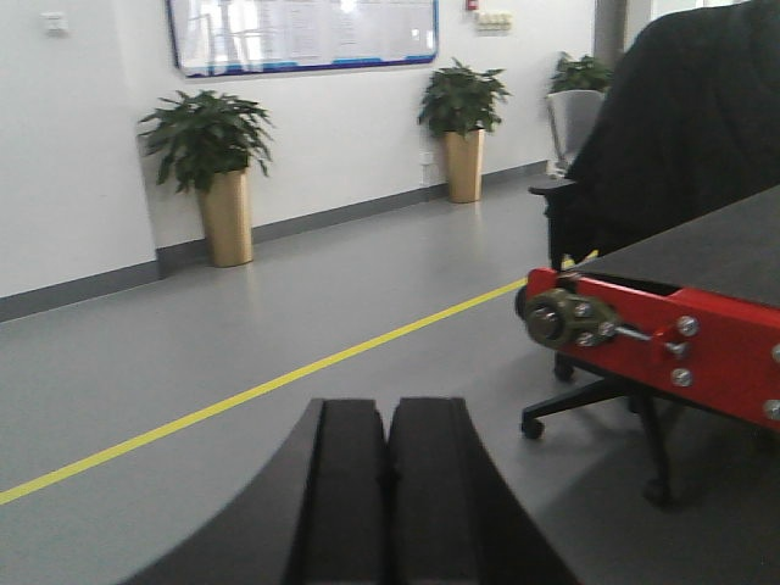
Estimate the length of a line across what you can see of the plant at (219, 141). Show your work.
Physical size ≈ 62.1 cm
Edge pixels: (146, 141), (266, 141)
Size in the image = 266 - 146 = 120 px
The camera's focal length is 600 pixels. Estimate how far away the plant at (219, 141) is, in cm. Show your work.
Depth = focal length · physical size / size in the image = 600 · 62.1 / 120 = 310.5 cm
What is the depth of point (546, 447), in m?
1.613
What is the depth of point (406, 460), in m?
0.095
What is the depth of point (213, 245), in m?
3.392
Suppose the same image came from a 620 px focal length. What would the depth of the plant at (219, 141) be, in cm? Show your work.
Depth = focal length · physical size / size in the image = 620 · 62.1 / 120 = 320.9 cm
